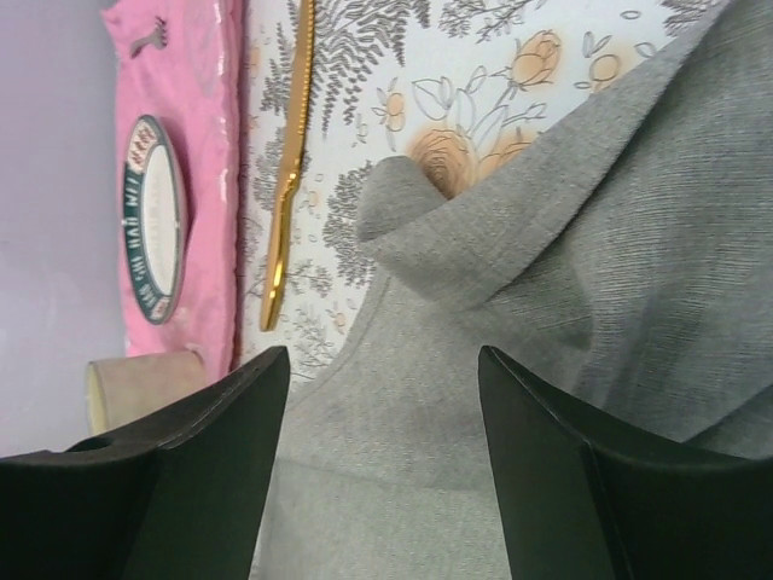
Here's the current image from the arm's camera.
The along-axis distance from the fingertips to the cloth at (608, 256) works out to 1.1 centimeters.
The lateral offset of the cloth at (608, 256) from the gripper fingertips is 6.2 centimeters right.
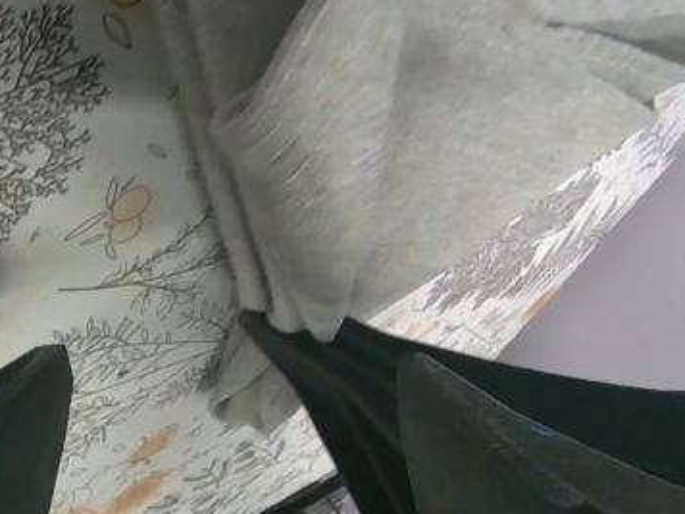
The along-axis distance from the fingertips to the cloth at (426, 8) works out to 7.8 centimeters.
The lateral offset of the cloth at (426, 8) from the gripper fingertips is 4.5 centimeters right.
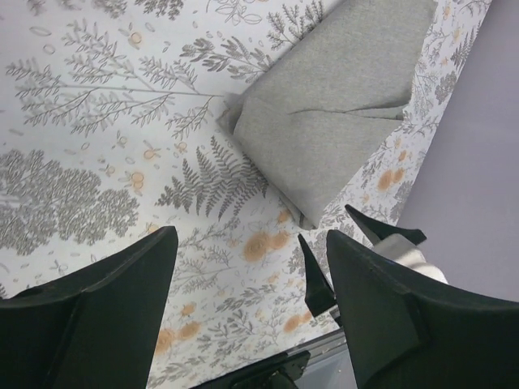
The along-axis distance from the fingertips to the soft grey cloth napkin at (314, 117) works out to 23.3 centimeters.
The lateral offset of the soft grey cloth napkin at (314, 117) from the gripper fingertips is 7.2 centimeters right.
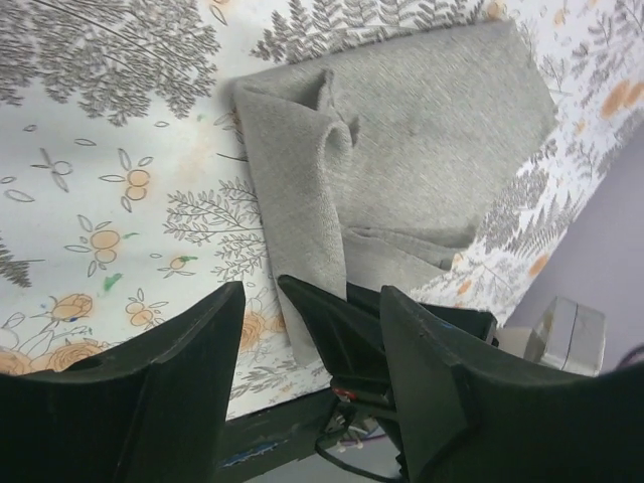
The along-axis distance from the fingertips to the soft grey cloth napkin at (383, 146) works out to 13.5 centimeters.
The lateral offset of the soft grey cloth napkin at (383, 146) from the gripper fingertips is 4.6 centimeters right.
